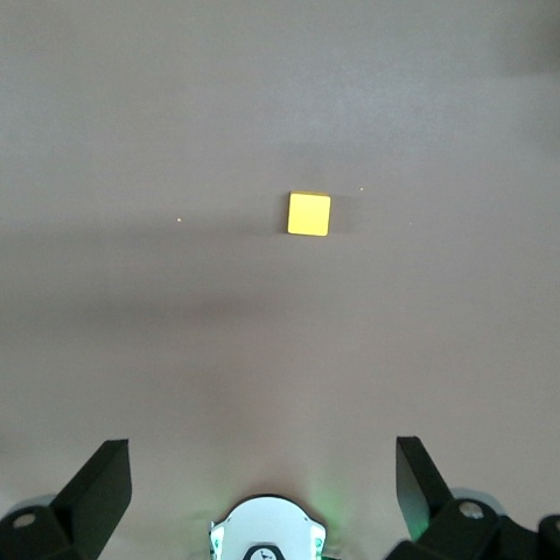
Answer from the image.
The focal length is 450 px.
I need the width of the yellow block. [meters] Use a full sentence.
The breadth of the yellow block is about 0.050 meters.
